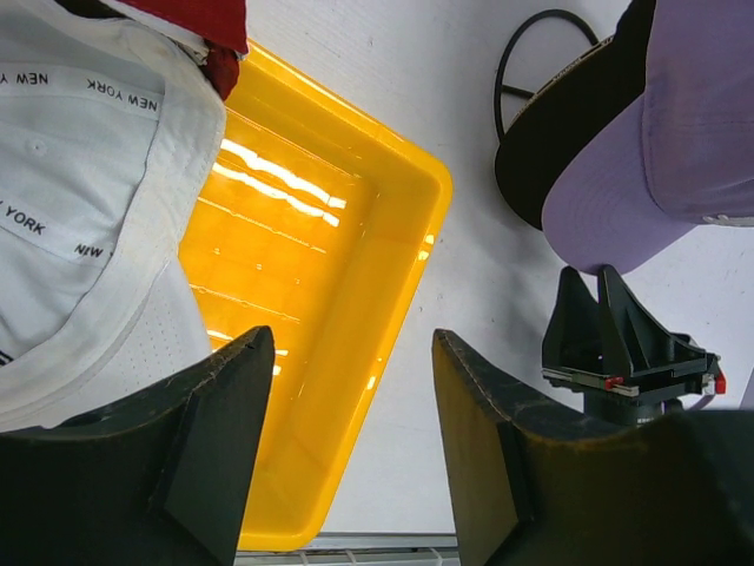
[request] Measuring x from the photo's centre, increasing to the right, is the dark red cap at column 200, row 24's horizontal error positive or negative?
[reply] Negative.
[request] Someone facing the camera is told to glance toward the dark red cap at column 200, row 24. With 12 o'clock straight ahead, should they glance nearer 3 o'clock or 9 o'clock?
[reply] 3 o'clock.
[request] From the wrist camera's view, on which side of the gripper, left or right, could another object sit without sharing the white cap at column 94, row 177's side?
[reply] Right.
